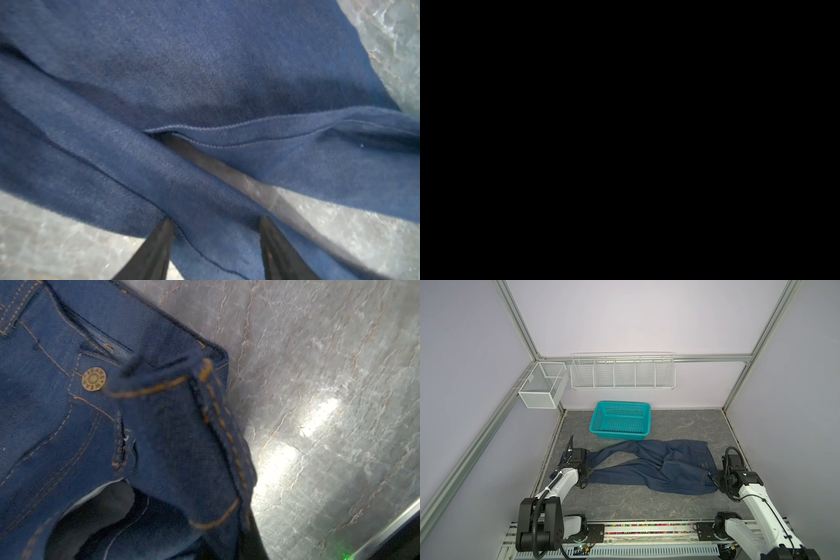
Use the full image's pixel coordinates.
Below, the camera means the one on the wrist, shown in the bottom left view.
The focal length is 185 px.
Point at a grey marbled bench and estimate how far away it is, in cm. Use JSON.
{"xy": [363, 353], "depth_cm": 13.3}
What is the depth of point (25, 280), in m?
0.15
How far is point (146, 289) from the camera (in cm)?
14.8
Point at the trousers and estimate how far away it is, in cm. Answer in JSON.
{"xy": [49, 415], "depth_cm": 16.6}
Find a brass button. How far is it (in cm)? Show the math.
Location: (93, 379)
Opposite edges: (93, 367), (93, 391)
Span in the image = 391 - 367 = 24 px
Real span: about 2.0 cm
Distance = focal length * real span / span in the image = 185 * 2.0 / 24 = 15.4 cm
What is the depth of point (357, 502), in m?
0.15
